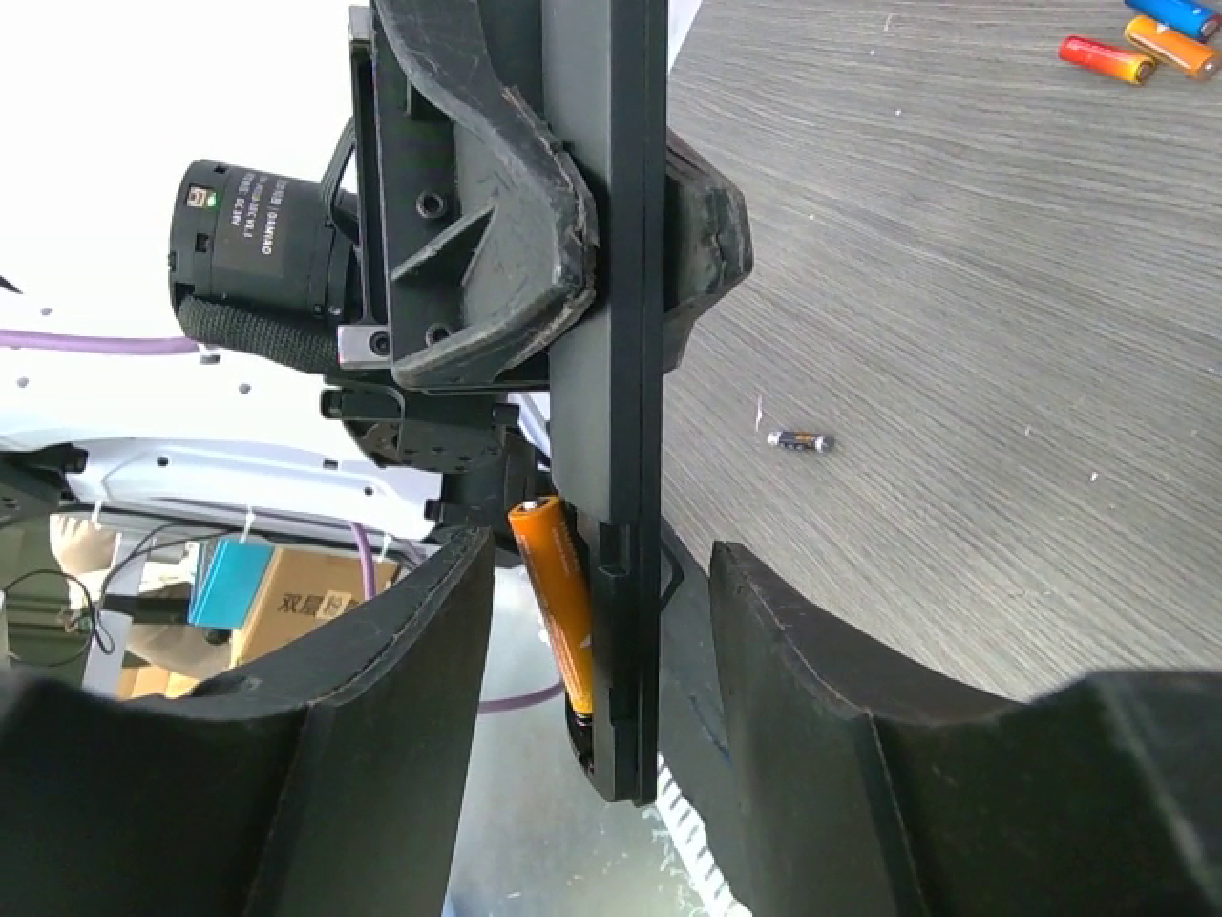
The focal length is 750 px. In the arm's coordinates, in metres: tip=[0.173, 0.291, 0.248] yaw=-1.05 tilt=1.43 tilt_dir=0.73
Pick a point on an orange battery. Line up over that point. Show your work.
Orange battery: at (554, 602)
Spot straight below the gripper: (599, 548)
Offset right in the image ≈ 0.000 m
Offset up in the image ≈ -0.013 m
Image right, in the arm's axes = (cos(yaw), sin(yaw)) = (cos(-1.05), sin(-1.05)) = (0.498, -0.867)
Image up, in the arm's axes = (-sin(yaw), cos(yaw)) = (0.867, 0.498)
Move = offset right × image right + offset up × image up = 0.000 × (0.498, -0.867) + (-0.013) × (0.867, 0.498) = (-0.011, -0.006) m
Target = tip + move = (0.173, 0.291) + (-0.011, -0.006) = (0.162, 0.285) m
Length of the move = √((-0.011)² + (-0.006)²) = 0.013 m
Lined up before moving (within 0.02 m)? 0.013 < 0.02, so yes
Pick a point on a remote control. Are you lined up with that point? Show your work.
Remote control: at (631, 383)
Spot straight below the gripper: (599, 548)
Offset right in the image ≈ 0.040 m
Offset up in the image ≈ 0.010 m
Image right, in the arm's axes = (cos(yaw), sin(yaw)) = (cos(-1.05), sin(-1.05)) = (0.498, -0.867)
Image up, in the arm's axes = (-sin(yaw), cos(yaw)) = (0.867, 0.498)
Move = offset right × image right + offset up × image up = 0.040 × (0.498, -0.867) + 0.010 × (0.867, 0.498) = (0.029, -0.030) m
Target = tip + move = (0.173, 0.291) + (0.029, -0.030) = (0.202, 0.261) m
Length of the move = √(0.029² + (-0.030)²) = 0.042 m
Lined up (within 0.02 m)? 0.042 ≥ 0.02, so no
